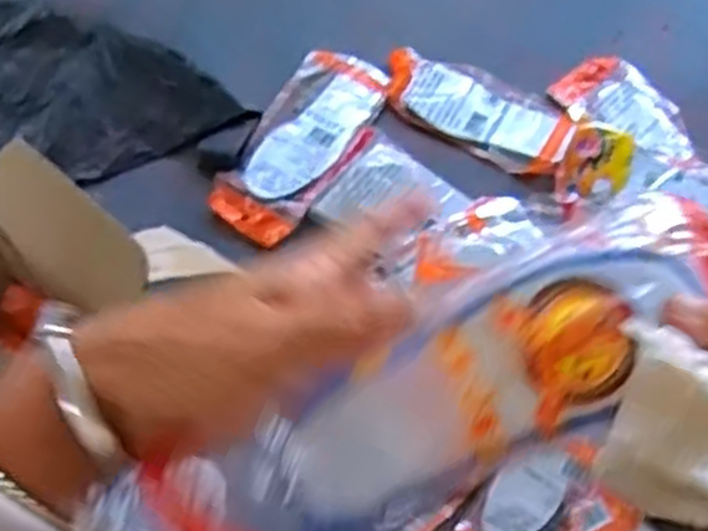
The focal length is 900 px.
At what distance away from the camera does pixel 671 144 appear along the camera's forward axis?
2.945ft

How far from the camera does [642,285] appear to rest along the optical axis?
0.340 meters

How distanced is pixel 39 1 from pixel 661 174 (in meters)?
0.635

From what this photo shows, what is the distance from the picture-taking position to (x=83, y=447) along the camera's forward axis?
0.300 metres

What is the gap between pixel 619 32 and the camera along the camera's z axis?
99.7cm

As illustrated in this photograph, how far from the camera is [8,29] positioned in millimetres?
948

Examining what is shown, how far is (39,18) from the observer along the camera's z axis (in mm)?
948

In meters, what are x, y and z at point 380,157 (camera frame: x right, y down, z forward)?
(0.030, -0.102, 0.886)

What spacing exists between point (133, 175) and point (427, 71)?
305 millimetres

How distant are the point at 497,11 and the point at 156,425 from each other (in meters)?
0.819

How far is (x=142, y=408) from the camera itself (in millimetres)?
298

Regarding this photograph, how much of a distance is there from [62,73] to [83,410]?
699 mm

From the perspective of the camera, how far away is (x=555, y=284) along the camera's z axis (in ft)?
1.101

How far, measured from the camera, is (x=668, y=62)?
98.1 centimetres

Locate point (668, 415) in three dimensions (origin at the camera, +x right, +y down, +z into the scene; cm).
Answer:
(11.4, 5.4, 30.8)

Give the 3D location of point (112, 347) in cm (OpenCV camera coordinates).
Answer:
(-7.5, 2.7, 29.2)
